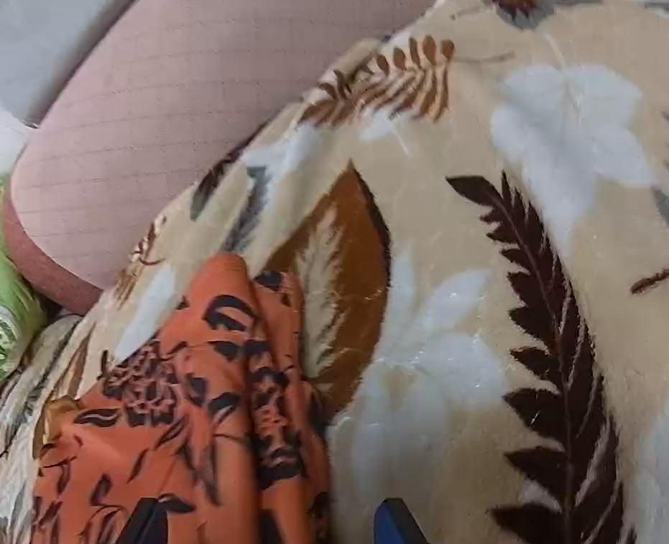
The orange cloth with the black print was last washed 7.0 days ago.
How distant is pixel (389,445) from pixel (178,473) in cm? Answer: 8.6 centimeters.
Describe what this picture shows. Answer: A beige fabric printed with brown leaves and pale flowers covers most of the view, with an orange cloth with a black pattern lying on it at the lower left. Behind them is a pink, rounded, cushion-like item with faint lines, and a bit of something green shows at the left edge. Two dark gripper tips poke in at the bottom.
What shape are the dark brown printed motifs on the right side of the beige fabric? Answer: Long, curved, feathery leaf
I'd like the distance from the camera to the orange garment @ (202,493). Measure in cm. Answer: 14.1 centimeters.
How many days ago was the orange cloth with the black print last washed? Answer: It was last washed 7.0 days ago.
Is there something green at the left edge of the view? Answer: Yes, there is.
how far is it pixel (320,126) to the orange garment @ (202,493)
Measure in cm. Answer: 26.4 centimeters.
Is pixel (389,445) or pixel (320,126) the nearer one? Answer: Pixel (389,445).
